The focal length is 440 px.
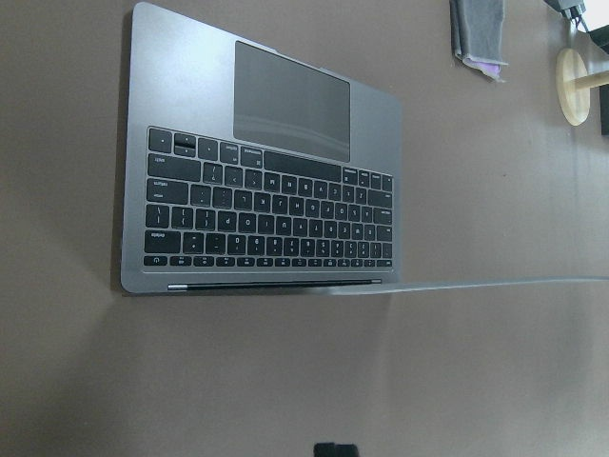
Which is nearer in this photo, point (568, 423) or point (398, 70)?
point (398, 70)

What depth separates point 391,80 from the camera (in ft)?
1.695

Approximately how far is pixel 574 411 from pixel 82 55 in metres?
0.938

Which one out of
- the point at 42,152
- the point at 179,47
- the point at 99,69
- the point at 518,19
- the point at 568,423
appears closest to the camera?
the point at 42,152

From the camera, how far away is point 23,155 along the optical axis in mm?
278

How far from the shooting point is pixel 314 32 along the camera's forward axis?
0.442 metres

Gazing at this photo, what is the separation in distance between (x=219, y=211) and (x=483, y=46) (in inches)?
19.87

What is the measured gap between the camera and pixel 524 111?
738 millimetres

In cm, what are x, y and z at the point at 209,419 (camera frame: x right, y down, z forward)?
(-7.5, 14.9, 35.0)

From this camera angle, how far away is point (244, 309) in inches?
14.75

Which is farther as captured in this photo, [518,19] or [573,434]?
[573,434]

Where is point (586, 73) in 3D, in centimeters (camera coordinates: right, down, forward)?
(58.2, -32.5, 91.0)

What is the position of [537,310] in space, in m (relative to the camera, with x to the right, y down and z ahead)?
(0.383, 0.132, 0.730)

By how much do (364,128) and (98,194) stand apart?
0.276 m

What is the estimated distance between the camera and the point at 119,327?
0.310 meters

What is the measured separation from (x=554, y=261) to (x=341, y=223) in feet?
1.759

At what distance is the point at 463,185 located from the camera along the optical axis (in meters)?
0.605

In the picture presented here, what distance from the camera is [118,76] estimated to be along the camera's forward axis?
12.49 inches

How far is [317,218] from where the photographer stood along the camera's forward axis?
1.376 feet

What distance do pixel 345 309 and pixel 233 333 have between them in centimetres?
13.1

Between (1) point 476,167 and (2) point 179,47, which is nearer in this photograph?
(2) point 179,47

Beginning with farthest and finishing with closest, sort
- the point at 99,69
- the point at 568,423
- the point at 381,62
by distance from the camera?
the point at 568,423 > the point at 381,62 > the point at 99,69

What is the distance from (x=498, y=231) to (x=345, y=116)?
13.48 inches
